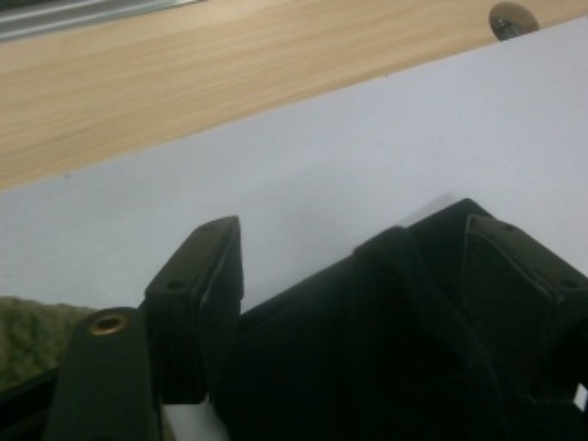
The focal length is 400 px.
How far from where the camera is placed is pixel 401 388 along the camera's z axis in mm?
196

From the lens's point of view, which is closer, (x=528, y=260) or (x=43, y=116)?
(x=528, y=260)

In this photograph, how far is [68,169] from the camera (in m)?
0.236

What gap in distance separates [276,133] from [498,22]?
230mm

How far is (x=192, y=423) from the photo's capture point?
7.62 inches

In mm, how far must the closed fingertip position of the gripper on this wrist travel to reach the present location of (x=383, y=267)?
106

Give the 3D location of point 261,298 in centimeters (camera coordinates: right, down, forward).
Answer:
(-1.7, 4.2, 21.5)

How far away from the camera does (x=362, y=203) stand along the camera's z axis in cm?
23.8

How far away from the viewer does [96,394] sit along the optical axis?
54 mm

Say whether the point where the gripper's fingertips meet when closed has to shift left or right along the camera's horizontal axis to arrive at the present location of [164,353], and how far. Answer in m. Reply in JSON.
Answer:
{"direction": "left", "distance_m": 0.038}

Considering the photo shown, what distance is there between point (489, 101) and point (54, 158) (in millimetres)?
283

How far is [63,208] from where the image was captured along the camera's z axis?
0.689 feet

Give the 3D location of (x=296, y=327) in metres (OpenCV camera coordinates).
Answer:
(0.002, 0.053, 0.196)

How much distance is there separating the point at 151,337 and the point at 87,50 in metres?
0.251

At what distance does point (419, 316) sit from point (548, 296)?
140mm

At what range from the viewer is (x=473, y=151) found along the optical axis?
26.1cm

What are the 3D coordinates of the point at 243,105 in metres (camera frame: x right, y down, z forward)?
(-0.033, -0.076, 0.265)

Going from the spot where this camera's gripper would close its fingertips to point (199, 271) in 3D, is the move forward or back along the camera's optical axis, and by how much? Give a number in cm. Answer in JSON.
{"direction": "back", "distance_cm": 3.7}

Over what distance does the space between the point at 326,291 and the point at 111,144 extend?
0.155m

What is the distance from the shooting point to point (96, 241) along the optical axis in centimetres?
20.9

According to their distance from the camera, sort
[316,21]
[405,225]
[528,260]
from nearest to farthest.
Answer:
1. [528,260]
2. [405,225]
3. [316,21]

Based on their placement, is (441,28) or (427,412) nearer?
(427,412)

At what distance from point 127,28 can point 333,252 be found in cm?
19.9

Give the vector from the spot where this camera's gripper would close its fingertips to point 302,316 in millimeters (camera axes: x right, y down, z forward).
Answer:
(-11, 40, 85)

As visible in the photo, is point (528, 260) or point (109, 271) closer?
point (528, 260)

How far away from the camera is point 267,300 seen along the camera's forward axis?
0.205 m

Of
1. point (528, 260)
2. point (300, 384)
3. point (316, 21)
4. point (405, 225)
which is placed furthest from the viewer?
point (316, 21)
